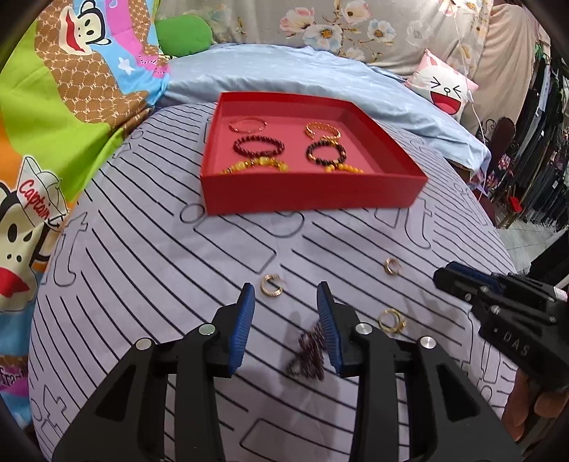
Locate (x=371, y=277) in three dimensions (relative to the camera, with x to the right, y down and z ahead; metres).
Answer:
(0.079, 0.042, 0.184)

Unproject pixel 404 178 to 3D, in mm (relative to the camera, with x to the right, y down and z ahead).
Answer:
(125, -55, 201)

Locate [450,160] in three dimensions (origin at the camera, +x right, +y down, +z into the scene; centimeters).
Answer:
(55.3, -23.7, 54.5)

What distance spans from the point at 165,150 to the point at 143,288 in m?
0.206

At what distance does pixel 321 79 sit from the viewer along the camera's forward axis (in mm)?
507

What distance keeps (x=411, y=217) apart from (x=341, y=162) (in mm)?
118

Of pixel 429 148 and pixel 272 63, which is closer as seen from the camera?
pixel 429 148

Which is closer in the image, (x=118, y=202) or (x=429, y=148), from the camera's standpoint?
(x=118, y=202)

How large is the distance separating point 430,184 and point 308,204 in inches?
9.42

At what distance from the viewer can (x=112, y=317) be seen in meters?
0.126

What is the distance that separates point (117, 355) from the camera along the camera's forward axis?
10.9 cm

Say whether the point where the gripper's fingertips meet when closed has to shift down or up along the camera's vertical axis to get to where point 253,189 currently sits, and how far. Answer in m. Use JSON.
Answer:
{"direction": "up", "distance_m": 0.071}

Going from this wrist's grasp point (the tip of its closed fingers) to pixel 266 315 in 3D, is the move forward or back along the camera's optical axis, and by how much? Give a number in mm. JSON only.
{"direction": "forward", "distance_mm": 23}

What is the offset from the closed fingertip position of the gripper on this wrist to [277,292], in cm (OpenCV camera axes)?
(-0.5, 1.3, 3.5)

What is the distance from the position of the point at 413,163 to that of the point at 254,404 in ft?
0.961

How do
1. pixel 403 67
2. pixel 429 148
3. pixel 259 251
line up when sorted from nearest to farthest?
1. pixel 259 251
2. pixel 429 148
3. pixel 403 67

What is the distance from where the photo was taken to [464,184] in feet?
1.115

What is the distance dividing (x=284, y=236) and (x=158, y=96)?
0.473m

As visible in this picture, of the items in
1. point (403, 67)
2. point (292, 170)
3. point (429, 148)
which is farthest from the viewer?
point (403, 67)

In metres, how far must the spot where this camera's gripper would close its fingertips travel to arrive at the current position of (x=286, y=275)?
0.046

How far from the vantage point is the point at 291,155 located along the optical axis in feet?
0.921

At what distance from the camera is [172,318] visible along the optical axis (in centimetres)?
13.9

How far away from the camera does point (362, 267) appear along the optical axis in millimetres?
189

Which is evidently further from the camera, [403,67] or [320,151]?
[403,67]

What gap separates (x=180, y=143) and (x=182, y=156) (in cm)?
3.9

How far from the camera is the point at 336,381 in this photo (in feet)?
0.414

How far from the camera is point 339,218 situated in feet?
0.727
